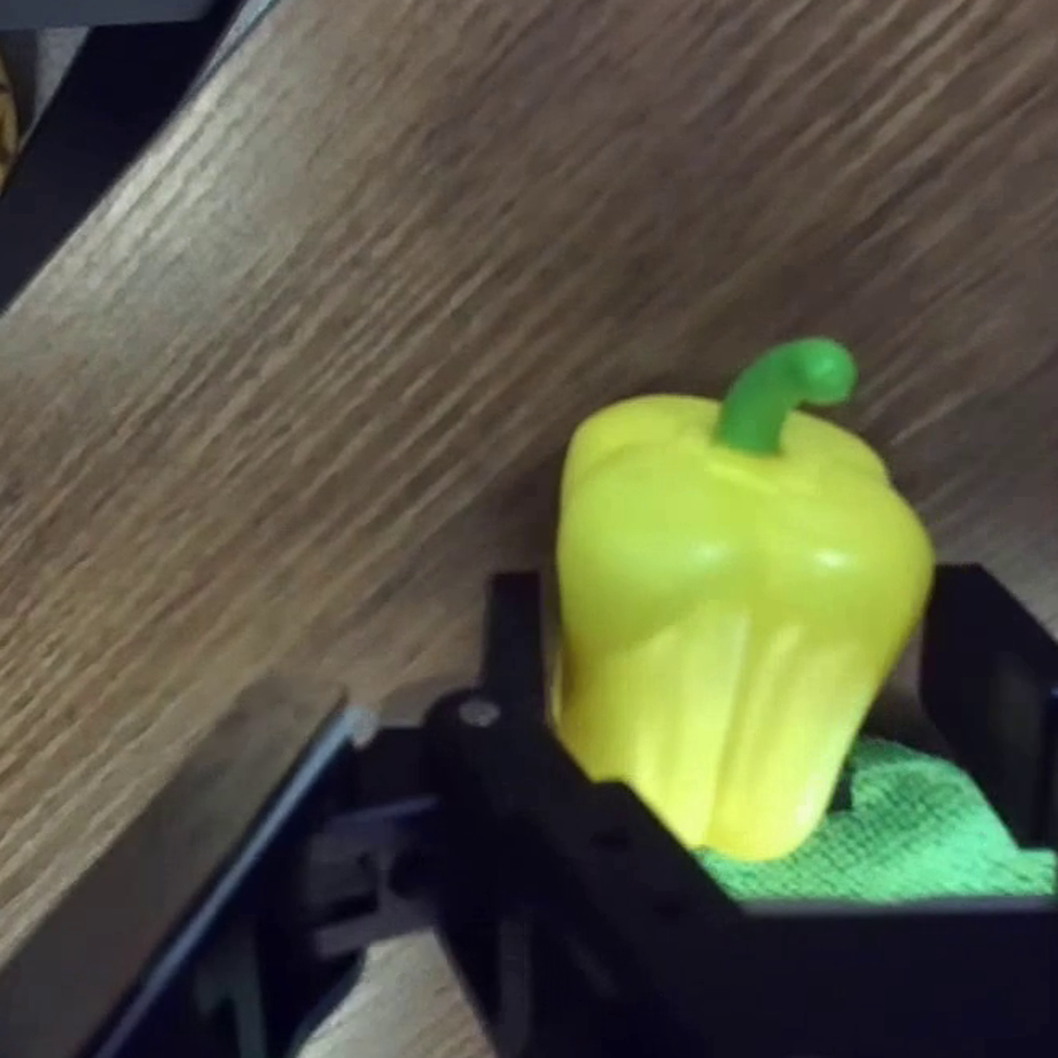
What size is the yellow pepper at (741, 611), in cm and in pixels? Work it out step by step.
True size ≈ 6.7 cm
Edges: (732, 857), (751, 368)
Apparent size = √((751 - 732)² + (857 - 368)²) = 489 px
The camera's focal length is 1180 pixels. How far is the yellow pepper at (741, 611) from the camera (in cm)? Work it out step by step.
Distance from the camera = focal length × true size / apparent size = 1180 × 6.7 / 489 = 16.2 cm
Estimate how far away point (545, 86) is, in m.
0.152
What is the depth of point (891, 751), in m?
0.184
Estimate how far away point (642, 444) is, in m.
0.156
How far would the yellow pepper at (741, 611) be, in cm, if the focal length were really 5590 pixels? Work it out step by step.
Distance from the camera = focal length × true size / apparent size = 5590 × 6.7 / 489 = 76.6 cm
